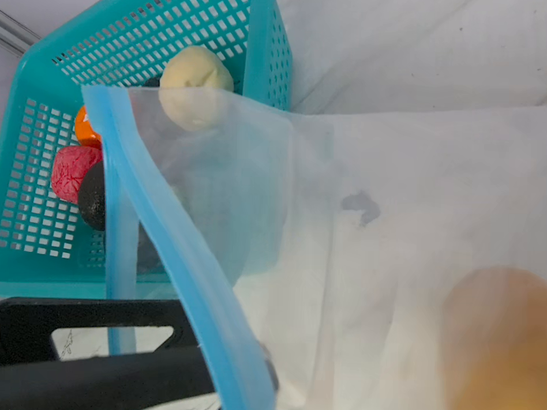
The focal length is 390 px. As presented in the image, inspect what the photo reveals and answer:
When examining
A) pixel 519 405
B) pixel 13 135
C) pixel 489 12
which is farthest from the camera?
pixel 13 135

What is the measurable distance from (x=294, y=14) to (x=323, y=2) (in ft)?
0.095

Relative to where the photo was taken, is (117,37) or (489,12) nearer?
(489,12)

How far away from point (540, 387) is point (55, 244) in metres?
0.465

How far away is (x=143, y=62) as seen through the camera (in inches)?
16.42

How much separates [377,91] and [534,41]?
98mm

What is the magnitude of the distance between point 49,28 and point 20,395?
69.0 cm

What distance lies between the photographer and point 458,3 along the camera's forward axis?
303 mm

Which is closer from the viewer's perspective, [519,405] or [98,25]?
[519,405]

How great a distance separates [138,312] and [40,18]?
24.23 inches

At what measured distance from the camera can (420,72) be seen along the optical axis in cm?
30.2

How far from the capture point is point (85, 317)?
14.3 centimetres

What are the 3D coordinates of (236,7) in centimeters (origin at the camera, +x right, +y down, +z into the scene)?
(-3.4, -15.8, 34.6)

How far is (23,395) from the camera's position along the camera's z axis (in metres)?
0.067

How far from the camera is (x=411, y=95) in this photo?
0.301m

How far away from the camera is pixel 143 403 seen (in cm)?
8.2

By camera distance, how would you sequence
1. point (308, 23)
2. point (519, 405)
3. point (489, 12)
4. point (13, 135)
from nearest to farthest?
1. point (519, 405)
2. point (489, 12)
3. point (308, 23)
4. point (13, 135)

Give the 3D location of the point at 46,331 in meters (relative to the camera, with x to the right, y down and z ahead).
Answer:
(-0.086, 0.045, 0.138)

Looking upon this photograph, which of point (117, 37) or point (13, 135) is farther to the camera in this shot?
point (13, 135)

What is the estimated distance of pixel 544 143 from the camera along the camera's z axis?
0.820 ft

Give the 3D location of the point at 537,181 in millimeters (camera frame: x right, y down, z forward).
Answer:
(155, -12, 246)

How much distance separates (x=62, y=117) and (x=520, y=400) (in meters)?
0.512

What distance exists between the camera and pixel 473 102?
278mm
